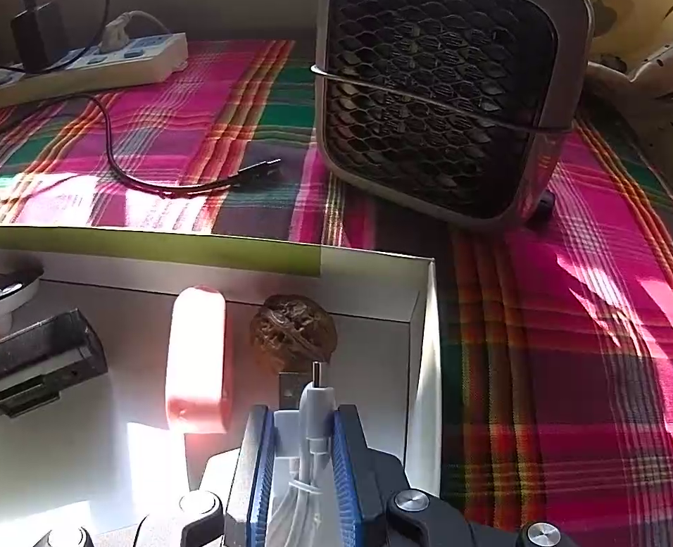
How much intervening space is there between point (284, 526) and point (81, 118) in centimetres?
32.9

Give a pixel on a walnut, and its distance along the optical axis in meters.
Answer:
(294, 331), 0.136 meters

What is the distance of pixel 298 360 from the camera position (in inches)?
5.31

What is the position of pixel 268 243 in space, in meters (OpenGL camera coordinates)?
(-0.023, 0.010, -0.145)

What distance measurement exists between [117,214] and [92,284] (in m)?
0.050

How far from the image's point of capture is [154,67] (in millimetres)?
320

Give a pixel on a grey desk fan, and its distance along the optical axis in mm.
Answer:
(449, 70), 155 mm

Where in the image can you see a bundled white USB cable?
[312, 443]

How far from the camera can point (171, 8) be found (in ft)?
1.407

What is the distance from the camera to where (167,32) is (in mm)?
406

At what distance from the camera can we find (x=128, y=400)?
13.7cm

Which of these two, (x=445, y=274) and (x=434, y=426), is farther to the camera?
(x=445, y=274)

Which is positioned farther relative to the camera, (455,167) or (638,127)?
(638,127)

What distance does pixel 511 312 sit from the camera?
0.176m

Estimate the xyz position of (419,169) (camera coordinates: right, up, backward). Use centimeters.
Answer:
(3.7, 4.7, -18.8)

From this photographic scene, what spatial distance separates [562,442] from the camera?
0.137 m

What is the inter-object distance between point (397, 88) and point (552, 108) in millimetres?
64

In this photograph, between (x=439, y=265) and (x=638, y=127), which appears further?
(x=638, y=127)

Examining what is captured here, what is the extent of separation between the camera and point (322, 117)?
19.7 cm

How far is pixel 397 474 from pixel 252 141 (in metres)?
0.220
